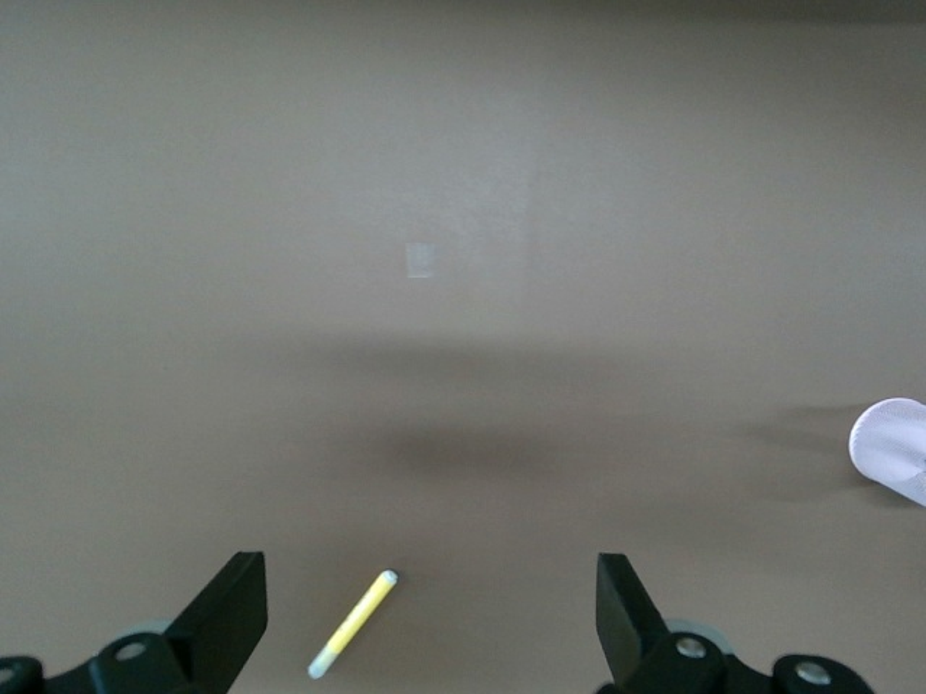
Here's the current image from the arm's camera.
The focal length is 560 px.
What left-right and up-down translation of the end effector aligns it with the yellow pen at (353, 623), leaving depth alone (cm)? 9.9 centimeters left and 22.9 centimeters down
How far in the gripper's pointing direction does the yellow pen at (353, 623) lie beyond the fingertips (cm)? 35.1 centimeters
